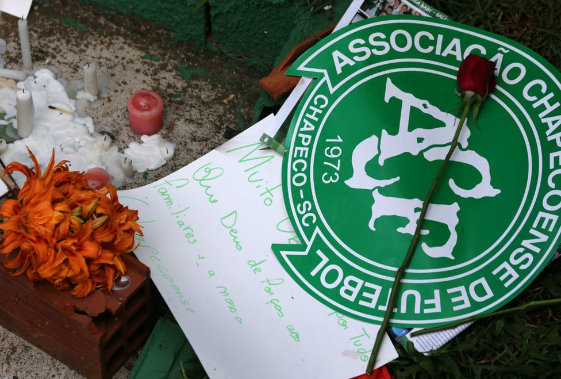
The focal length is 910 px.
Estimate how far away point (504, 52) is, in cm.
110.9
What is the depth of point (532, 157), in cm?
108.7
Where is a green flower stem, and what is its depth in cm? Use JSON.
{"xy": [414, 241], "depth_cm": 108.7}
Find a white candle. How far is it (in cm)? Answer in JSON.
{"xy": [25, 43], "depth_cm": 133.1}
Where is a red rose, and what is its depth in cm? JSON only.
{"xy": [476, 75], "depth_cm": 107.7}
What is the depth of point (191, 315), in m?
1.096
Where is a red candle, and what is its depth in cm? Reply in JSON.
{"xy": [145, 112], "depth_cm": 128.0}
